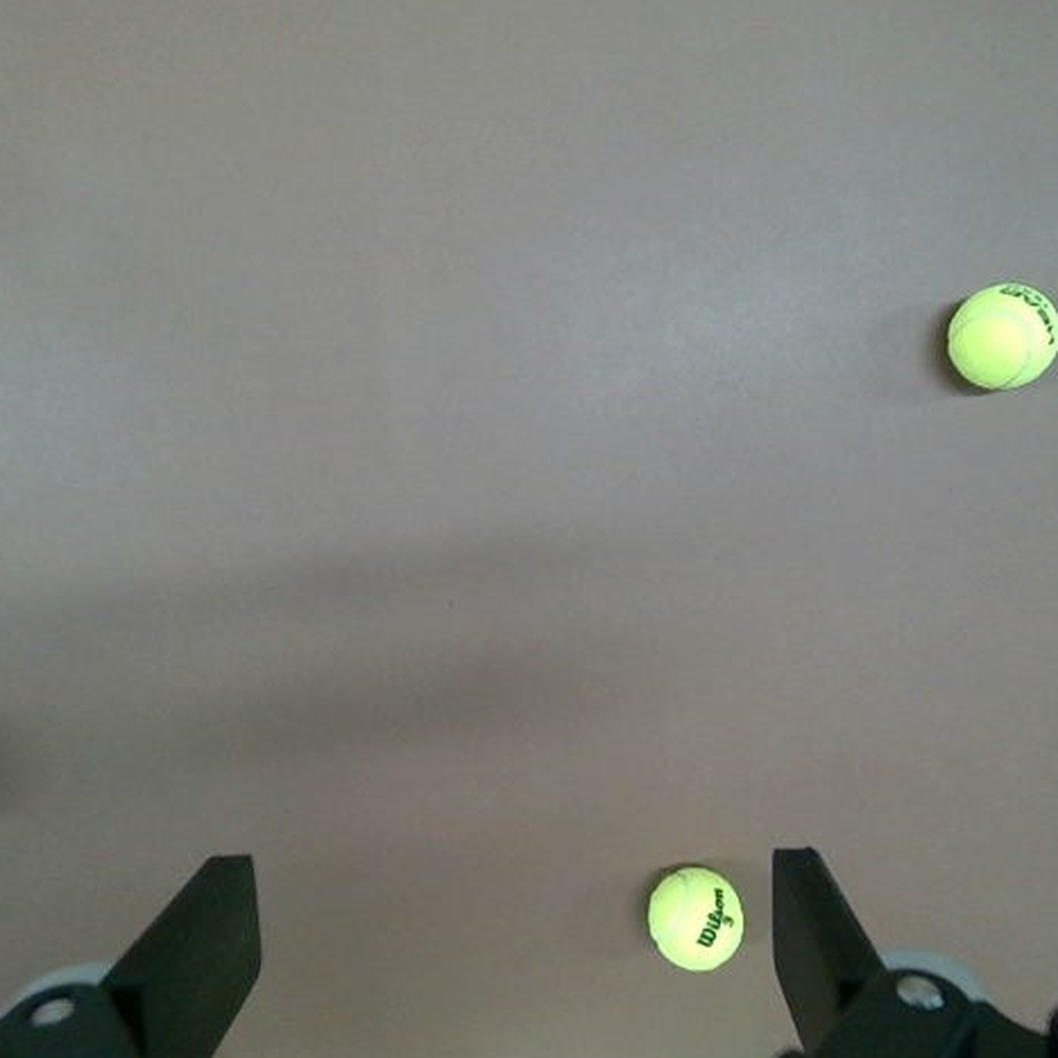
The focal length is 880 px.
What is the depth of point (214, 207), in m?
0.596
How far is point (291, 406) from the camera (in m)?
0.616
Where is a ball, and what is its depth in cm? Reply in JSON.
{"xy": [1004, 336], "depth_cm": 54.1}
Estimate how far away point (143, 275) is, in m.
0.605
